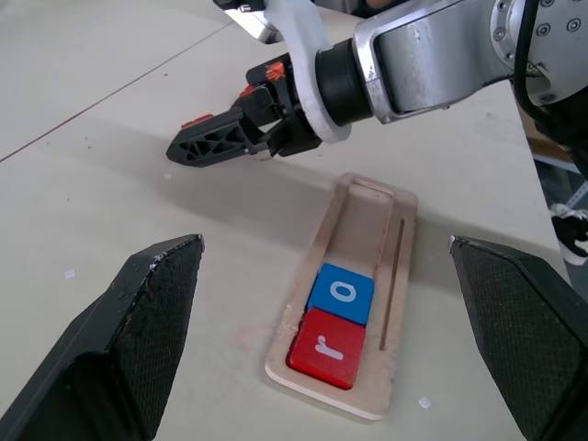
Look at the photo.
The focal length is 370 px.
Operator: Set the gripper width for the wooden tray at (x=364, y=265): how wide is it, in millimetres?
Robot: The wooden tray at (x=364, y=265): about 61 millimetres.
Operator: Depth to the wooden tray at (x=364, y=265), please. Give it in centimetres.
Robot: About 21.9 centimetres.
